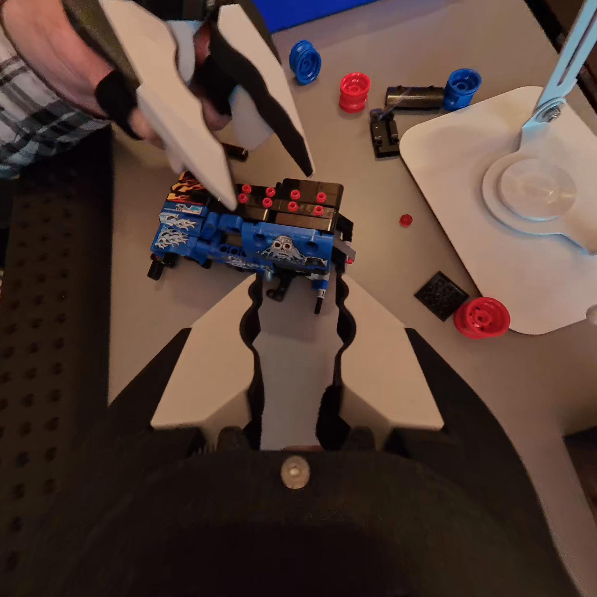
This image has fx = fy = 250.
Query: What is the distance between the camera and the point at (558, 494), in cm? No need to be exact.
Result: 17 centimetres
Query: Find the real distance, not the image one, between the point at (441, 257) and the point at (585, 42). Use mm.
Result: 170 millimetres
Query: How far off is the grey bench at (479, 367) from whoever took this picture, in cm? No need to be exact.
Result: 20 centimetres
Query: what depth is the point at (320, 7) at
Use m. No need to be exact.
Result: 0.31 metres
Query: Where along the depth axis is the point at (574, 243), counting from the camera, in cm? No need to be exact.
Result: 21 centimetres
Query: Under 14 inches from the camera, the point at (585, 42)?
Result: Yes
